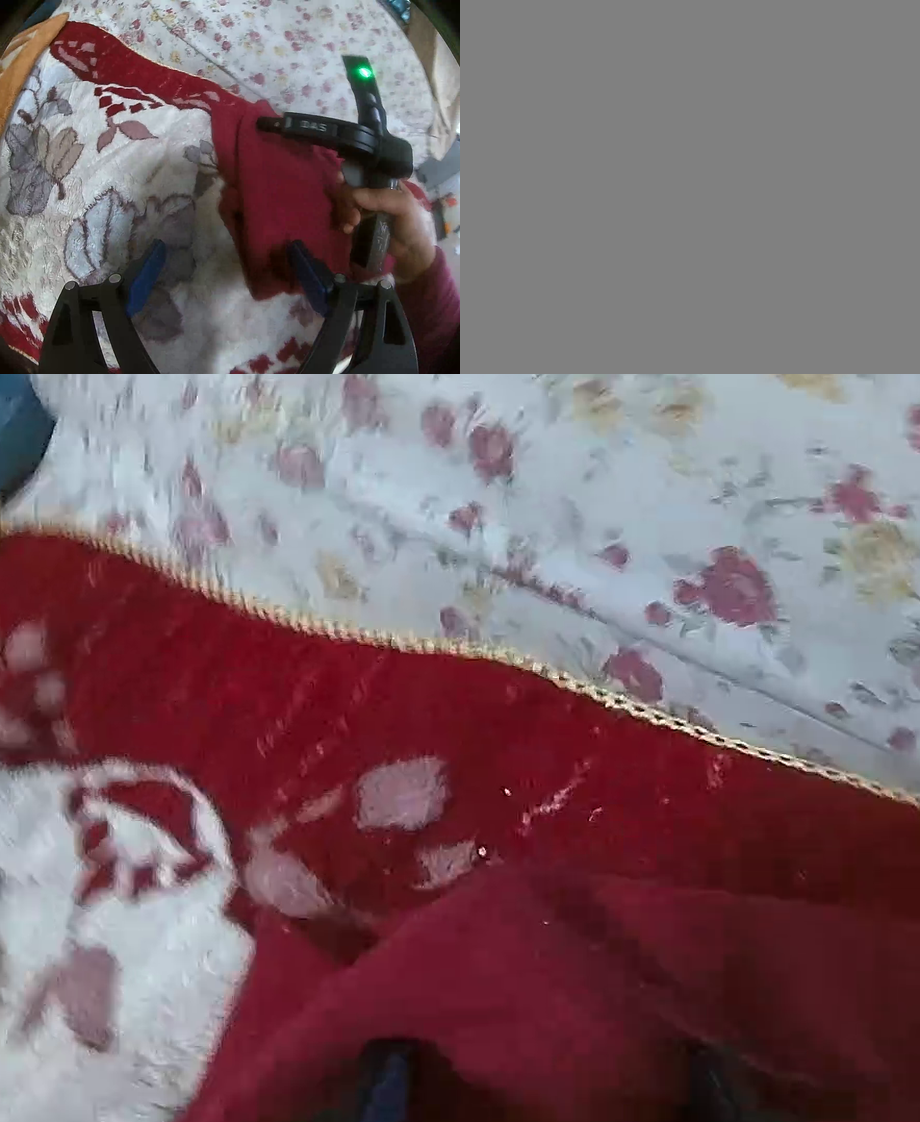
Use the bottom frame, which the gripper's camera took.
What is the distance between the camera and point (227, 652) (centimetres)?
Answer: approx. 29.7 centimetres
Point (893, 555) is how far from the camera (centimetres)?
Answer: approx. 14.8 centimetres
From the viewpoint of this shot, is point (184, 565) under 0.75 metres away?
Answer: yes
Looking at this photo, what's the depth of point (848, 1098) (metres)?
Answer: approx. 0.092 metres
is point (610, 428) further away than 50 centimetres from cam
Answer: no
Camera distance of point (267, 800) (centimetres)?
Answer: approx. 23.6 centimetres
